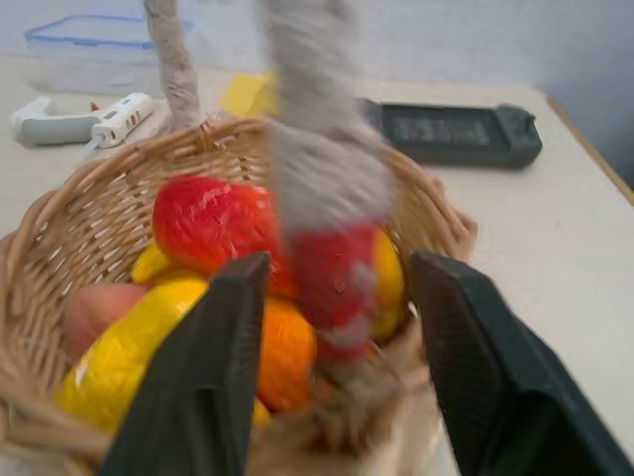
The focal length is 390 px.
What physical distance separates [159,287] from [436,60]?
58.9 cm

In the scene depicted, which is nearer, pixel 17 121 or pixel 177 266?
pixel 177 266

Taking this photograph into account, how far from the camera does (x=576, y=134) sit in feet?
1.65

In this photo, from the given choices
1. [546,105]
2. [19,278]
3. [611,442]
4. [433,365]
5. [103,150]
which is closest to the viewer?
[611,442]

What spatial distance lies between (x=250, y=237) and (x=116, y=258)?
100 mm

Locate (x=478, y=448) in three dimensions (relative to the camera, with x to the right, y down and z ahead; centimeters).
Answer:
(2.8, 3.6, 6.6)

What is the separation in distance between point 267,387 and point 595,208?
0.37 metres

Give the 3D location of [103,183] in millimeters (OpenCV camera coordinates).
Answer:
(-120, -31, 225)

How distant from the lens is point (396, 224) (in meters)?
0.23

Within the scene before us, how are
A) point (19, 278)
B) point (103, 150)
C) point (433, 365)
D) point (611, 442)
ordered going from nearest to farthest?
1. point (611, 442)
2. point (433, 365)
3. point (19, 278)
4. point (103, 150)

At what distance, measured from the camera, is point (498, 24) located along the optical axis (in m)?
0.57

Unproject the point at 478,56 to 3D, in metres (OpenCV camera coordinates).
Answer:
(0.258, -0.279, 0.599)

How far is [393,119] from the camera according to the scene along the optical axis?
0.46 metres

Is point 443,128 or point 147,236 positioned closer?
point 147,236

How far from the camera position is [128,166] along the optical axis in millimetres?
234

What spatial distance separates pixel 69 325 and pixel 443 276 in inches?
7.02

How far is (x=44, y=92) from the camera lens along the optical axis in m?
0.55

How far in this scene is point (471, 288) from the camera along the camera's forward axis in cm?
7.4

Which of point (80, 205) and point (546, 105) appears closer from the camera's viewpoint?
point (80, 205)

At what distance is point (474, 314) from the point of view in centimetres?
6.9

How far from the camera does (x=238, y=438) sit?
68 mm

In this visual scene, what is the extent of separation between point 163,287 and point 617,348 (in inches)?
10.77

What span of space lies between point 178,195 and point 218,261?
4.0 centimetres
